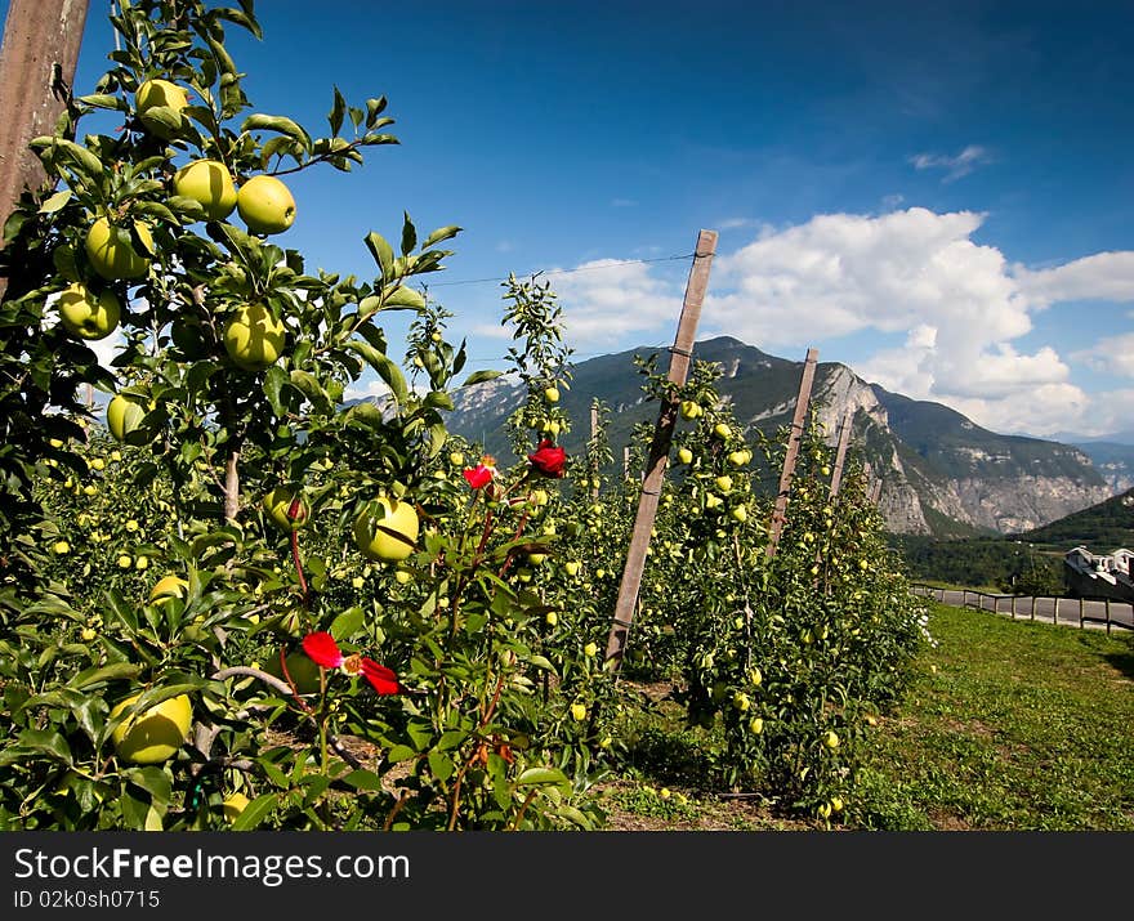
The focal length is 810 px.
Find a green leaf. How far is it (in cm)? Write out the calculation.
Position in the image: (277, 126)
Edge pixels: (245, 119), (309, 137)
Span in the image = sqrt((309 - 245)^2 + (137 - 119)^2) = 66 px
Physical span: about 6.8 cm
Depth = focal length * physical span / span in the image = 810 * 6.8 / 66 = 83.5 cm
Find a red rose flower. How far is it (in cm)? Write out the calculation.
Position in the image: (349, 664)
Edge pixels: (303, 639), (400, 688)
Span in the image = sqrt((400 - 303)^2 + (688 - 639)^2) = 109 px
Physical span: about 9.0 cm
Depth = focal length * physical span / span in the image = 810 * 9.0 / 109 = 66.9 cm
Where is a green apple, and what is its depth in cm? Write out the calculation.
Position in the image: (152, 731)
Edge pixels: (115, 746), (192, 712)
Span in the image = sqrt((192 - 115)^2 + (746 - 712)^2) = 84 px
Physical span: about 6.9 cm
Depth = focal length * physical span / span in the image = 810 * 6.9 / 84 = 66.5 cm
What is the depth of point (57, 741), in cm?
65.3
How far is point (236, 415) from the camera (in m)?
0.816
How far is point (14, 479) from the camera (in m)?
0.851
